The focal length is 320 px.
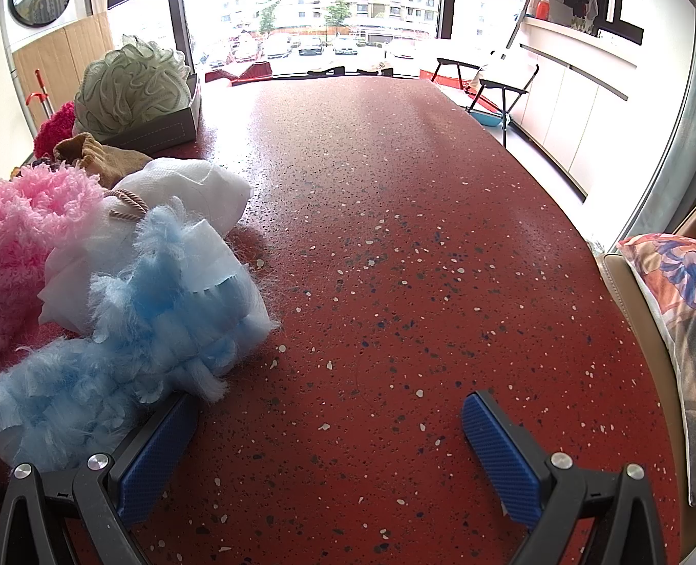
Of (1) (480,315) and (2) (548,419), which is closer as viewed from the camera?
(2) (548,419)

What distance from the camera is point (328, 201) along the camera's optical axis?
185 millimetres

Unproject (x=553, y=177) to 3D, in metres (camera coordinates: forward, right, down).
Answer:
(1.316, 1.066, -0.558)

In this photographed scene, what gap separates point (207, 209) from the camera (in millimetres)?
130

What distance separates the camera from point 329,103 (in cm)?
30.8

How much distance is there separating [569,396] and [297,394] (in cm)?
11.9

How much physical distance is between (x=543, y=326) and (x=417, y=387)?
7.4 cm

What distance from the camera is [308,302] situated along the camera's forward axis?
0.450 feet

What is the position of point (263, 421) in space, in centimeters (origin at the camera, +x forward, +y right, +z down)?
(10.3, -3.0, 5.0)

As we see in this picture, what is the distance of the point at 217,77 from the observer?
5.302ft

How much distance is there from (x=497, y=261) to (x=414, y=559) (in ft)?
0.477

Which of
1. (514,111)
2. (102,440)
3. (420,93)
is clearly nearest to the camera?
(102,440)

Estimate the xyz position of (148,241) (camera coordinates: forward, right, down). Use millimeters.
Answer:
(82, -60, -14)

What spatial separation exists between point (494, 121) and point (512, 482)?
5.385ft

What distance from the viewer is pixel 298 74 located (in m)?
1.733

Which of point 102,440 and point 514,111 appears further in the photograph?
point 514,111

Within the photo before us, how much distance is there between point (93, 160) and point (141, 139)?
0.111 m

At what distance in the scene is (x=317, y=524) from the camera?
8.0 centimetres

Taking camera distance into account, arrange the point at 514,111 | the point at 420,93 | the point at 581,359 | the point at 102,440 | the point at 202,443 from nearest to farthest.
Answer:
the point at 102,440, the point at 202,443, the point at 581,359, the point at 420,93, the point at 514,111

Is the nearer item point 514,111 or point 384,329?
point 384,329

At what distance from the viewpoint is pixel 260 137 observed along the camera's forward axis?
24.7 centimetres

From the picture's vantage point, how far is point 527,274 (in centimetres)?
15.2

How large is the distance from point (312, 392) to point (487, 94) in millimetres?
1694
